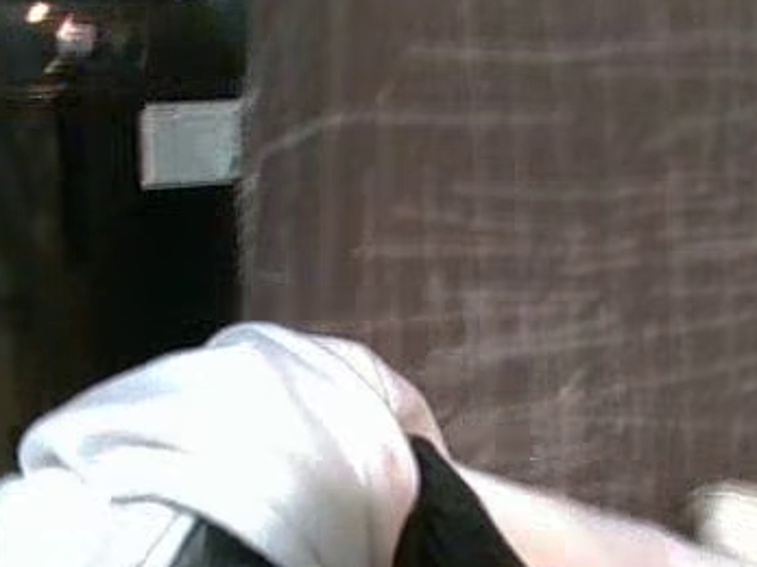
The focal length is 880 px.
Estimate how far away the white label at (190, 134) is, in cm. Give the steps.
Actual span ≈ 4.9 cm
Opposite edges: (190, 103), (190, 186)
Apparent span = 186 - 103 = 83 px
Depth = focal length × actual span / apparent span = 880 × 4.9 / 83 = 52.0 cm
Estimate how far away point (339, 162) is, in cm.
28.7
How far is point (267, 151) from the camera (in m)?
0.300
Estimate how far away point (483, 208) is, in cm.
30.0
